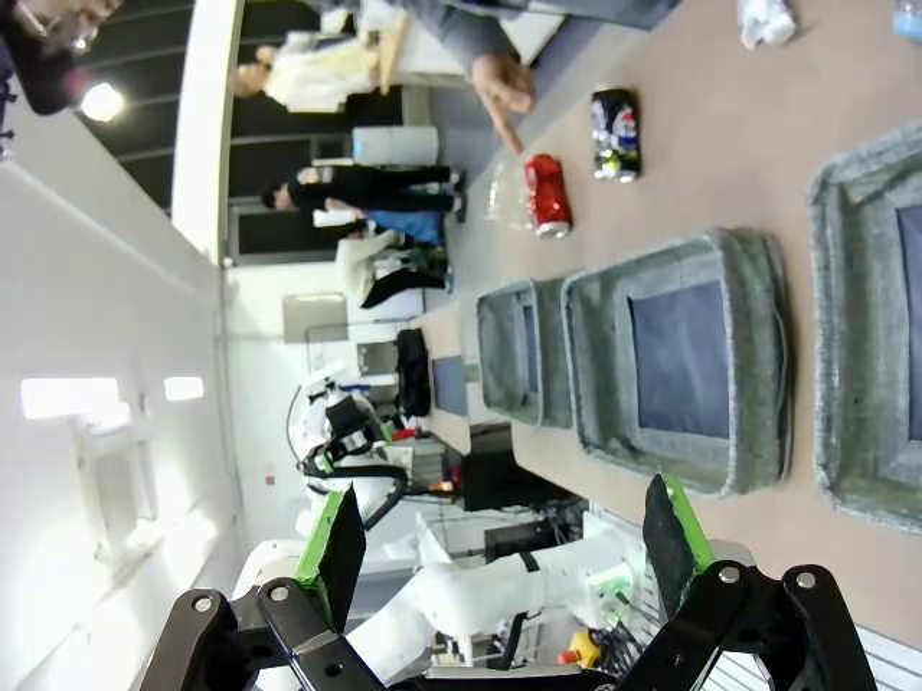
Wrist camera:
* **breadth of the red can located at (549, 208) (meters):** 0.056
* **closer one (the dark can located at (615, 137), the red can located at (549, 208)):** dark can
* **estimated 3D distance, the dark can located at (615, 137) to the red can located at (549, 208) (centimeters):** 20.4
